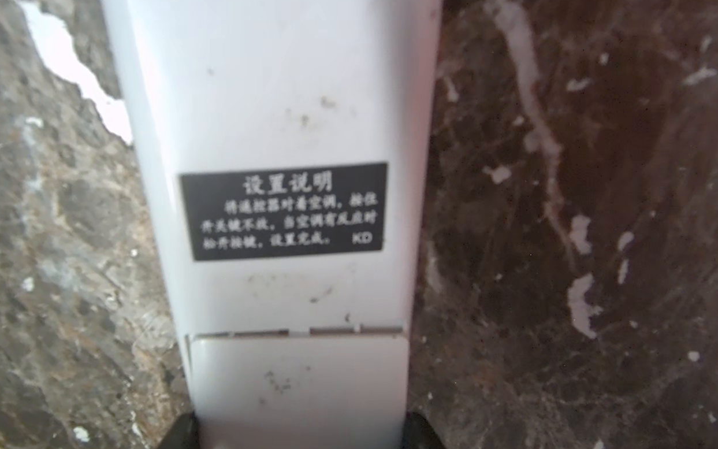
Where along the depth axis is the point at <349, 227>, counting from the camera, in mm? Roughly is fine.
74mm.
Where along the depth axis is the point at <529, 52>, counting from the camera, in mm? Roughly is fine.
89mm.
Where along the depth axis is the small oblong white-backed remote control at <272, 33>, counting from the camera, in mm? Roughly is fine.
58mm.
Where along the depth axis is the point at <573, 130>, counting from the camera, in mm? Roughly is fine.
98mm.
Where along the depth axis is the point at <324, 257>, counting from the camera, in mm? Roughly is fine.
76mm.
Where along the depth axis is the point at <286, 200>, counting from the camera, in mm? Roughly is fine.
70mm.
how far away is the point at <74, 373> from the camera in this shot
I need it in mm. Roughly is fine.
97mm.
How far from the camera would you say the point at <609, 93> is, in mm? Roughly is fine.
96mm.
